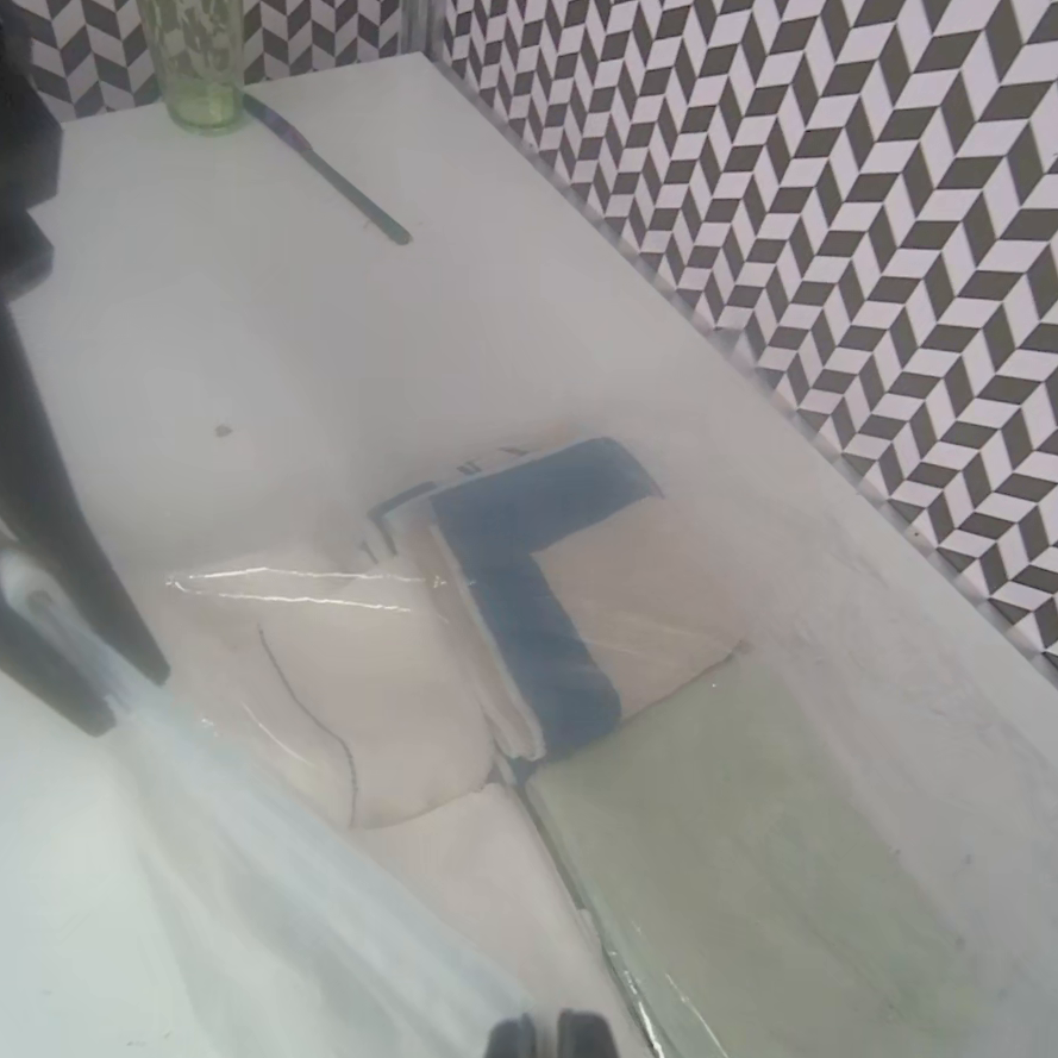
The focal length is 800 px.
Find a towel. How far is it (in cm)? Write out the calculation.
Pixel: (580, 606)
Opposite edges: (502, 464), (635, 714)
Size in the image = √((635 − 502)² + (714 − 464)²) = 283 px
Actual size ≈ 17.6 cm
Distance from the camera = focal length × actual size ÷ size in the image = 800 × 17.6 ÷ 283 = 49.8 cm
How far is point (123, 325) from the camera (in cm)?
54.0
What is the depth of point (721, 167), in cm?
58.4
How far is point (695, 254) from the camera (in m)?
0.632
